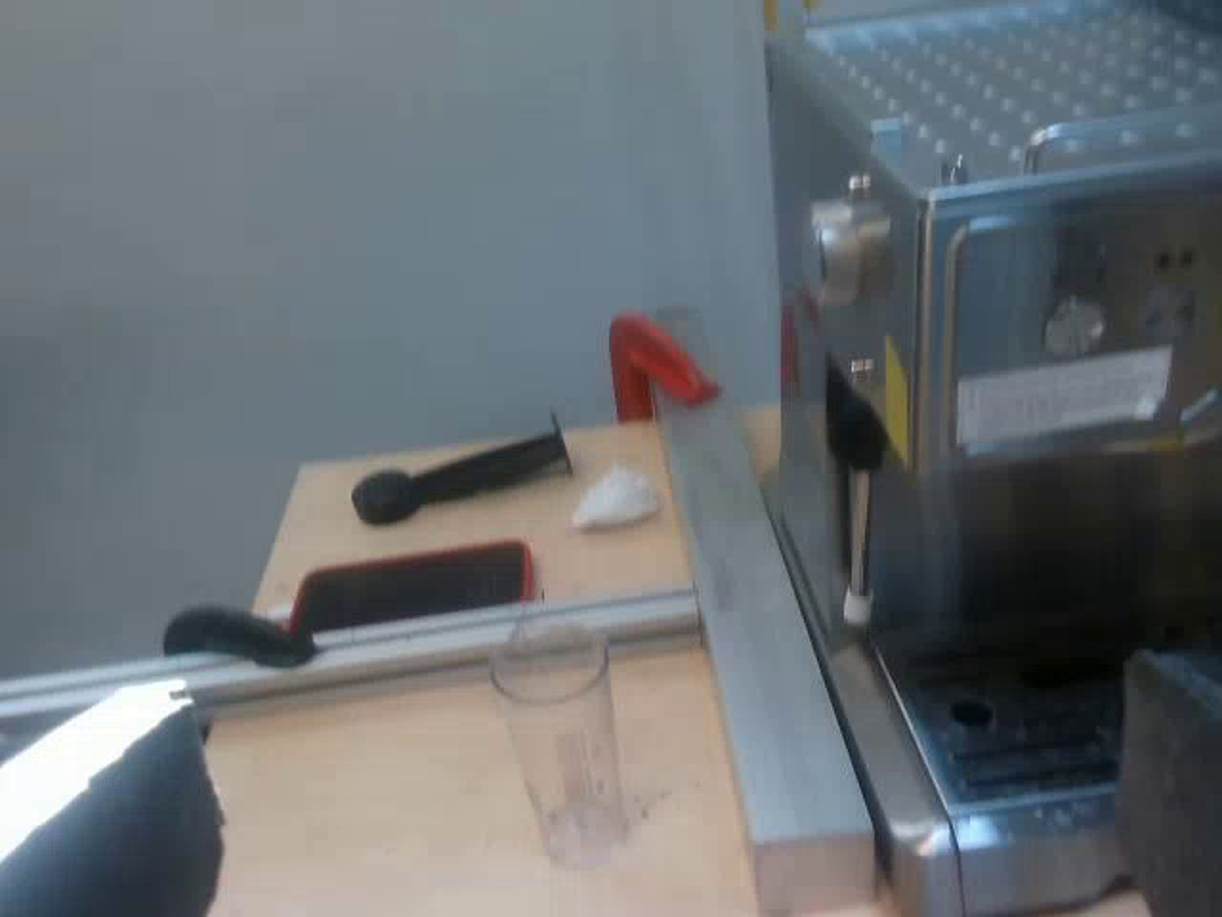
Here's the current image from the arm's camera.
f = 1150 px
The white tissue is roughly 3.3 cm across.
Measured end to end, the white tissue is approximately 4.8 cm.
